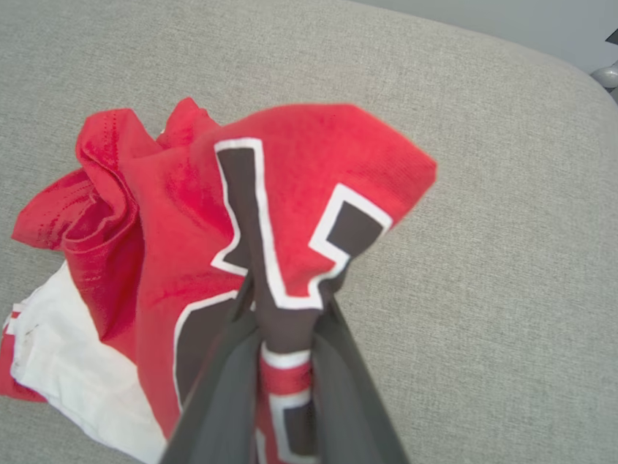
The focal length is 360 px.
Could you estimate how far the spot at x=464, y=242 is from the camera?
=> That's 24.9cm.
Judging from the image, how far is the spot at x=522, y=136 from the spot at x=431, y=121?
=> About 7.5cm, straight-line.
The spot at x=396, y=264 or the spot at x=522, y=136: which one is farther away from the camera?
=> The spot at x=522, y=136, I'd say.
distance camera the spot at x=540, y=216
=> I'd estimate 27.0cm.
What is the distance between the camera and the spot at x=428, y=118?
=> That's 28.1cm.
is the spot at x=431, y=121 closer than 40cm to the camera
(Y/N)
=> Y
